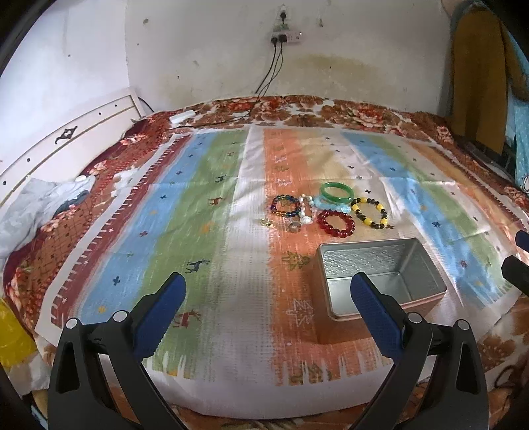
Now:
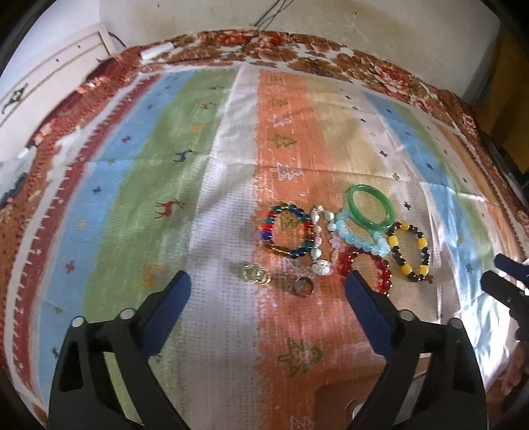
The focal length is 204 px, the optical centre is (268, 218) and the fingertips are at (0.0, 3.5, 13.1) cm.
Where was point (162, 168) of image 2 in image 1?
[209, 185]
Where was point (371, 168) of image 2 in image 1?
[340, 175]
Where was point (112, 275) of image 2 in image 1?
[179, 231]
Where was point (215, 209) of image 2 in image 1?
[243, 199]
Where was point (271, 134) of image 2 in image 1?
[273, 166]
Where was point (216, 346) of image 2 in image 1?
[244, 253]
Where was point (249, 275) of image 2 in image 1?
[264, 224]
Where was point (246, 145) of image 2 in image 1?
[259, 172]
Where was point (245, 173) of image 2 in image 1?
[259, 184]
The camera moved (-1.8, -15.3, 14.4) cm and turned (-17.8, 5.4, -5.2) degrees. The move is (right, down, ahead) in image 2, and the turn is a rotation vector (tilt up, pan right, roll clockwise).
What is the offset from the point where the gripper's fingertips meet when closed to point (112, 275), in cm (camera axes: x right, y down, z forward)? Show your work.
Same point in image 1: (179, 231)
Lens distortion: too large to triangulate
Depth by eye ≈ 16.2 cm
Right of the camera ≈ -16.5 cm
Down from the camera ≈ 5.9 cm
Offset = (right, down, depth) - fingertips = (-16.5, 5.9, 16.2) - (0.0, 3.5, 13.1) = (-16.5, 2.4, 3.1) cm
Between the fingers? no
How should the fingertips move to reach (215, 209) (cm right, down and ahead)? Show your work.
Same point in image 1: (243, 199)
Lens distortion: small
Without the rotation = (243, 199) rotated by (17.8, -5.4, 5.2) degrees = (225, 127)
Shift in y = 127 - 209 = -82 px
Pixels from centre = 127 - 218 = -91 px
Depth = (focal length * move down - pixels from centre * move ahead) / shift = (204 * (-15.3) - (-91) * 14.4) / (-82) = (-3121.2 - (-1310.4)) / (-82) = -1810.8 / (-82) = 22.1 cm
Right of the camera = (x - centre x) * depth / focal length = (215 - 268) * 22.1 / 204 = -5.7 cm
Down from the camera = (y - centre y) * depth / focal length = (209 - 218) * 22.1 / 204 = -1.0 cm
Offset = (right, down, depth) - fingertips = (-5.7, -1.0, 22.1) - (0.0, 3.5, 13.1) = (-5.7, -4.5, 9.0) cm
Between the fingers? no
